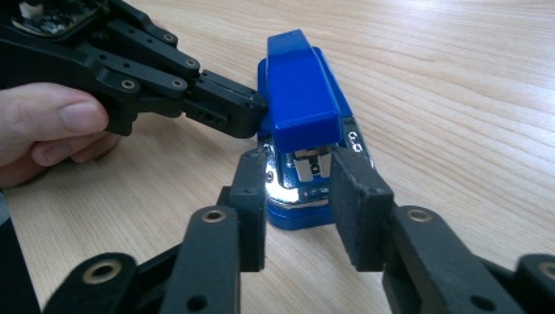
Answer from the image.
camera proximity the spot at pixel (22, 212) vs the spot at pixel (70, 152): The spot at pixel (70, 152)
the spot at pixel (394, 270) distance from lens: 7 cm
spatial distance the spot at pixel (194, 285) to the spot at pixel (394, 270): 5 cm
depth at the spot at pixel (194, 285): 5 cm
point-to-point distance the spot at pixel (70, 152)–the spot at pixel (196, 37): 17 cm
farther from viewpoint the spot at pixel (196, 37) vs the spot at pixel (156, 192): The spot at pixel (196, 37)
camera-to-spot at pixel (117, 175) distance: 19 cm
